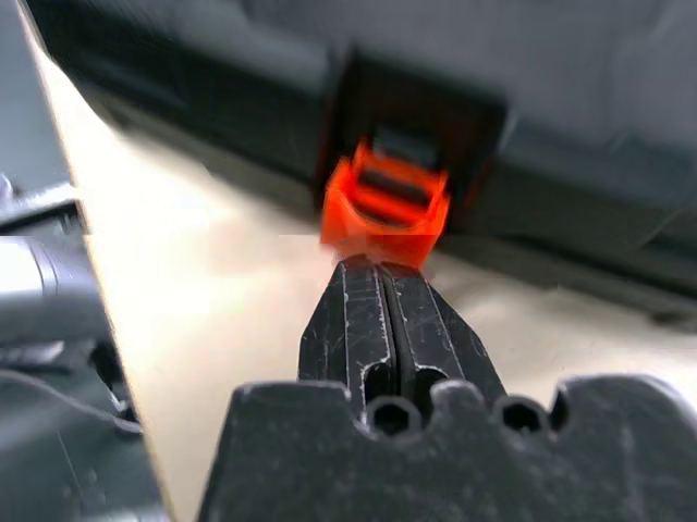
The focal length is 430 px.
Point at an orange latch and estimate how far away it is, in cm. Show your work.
Position in the image: (387, 207)
Endpoints: (326, 188), (442, 231)
Apparent size = √((442 − 326)² + (231 − 188)²) = 124 px
Real size ≈ 2.7 cm
Distance from the camera = focal length × real size / apparent size = 430 × 2.7 / 124 = 9.4 cm
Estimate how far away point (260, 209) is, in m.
0.14
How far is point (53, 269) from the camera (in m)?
0.37
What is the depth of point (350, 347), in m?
0.07
